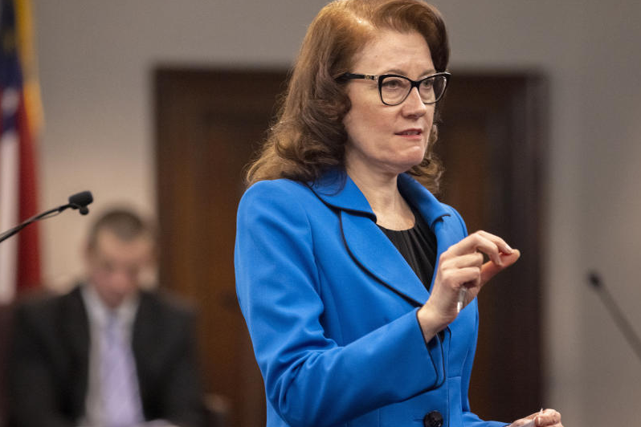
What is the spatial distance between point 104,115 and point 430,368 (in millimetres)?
8047

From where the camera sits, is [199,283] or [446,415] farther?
[199,283]

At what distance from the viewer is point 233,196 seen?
1114cm

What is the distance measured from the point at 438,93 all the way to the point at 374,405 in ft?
2.12

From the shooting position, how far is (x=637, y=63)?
10.4 meters

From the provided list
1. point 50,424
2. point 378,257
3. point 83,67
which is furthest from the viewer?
point 83,67

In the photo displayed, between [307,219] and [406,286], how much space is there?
0.17m

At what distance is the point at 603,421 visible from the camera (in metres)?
11.0

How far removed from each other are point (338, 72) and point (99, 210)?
7337 mm

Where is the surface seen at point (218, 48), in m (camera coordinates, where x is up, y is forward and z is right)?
(0.88, 10.87, -0.54)

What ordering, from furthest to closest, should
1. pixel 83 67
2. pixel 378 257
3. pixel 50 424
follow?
pixel 83 67
pixel 50 424
pixel 378 257

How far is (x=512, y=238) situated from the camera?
38.6 feet

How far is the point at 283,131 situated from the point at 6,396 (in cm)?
492

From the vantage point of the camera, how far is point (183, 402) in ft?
24.9

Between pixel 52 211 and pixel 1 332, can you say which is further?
pixel 1 332

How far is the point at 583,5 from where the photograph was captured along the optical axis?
458 inches

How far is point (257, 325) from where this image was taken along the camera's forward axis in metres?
2.80

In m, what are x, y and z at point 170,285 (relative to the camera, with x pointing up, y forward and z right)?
(-0.39, 10.96, -0.81)

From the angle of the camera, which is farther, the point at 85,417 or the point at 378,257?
the point at 85,417

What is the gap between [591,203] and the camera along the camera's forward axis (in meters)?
11.4

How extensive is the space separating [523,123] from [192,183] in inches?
79.3

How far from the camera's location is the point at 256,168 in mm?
3274

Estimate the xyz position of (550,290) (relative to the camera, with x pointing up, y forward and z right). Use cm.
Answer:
(-44, 1170, 132)
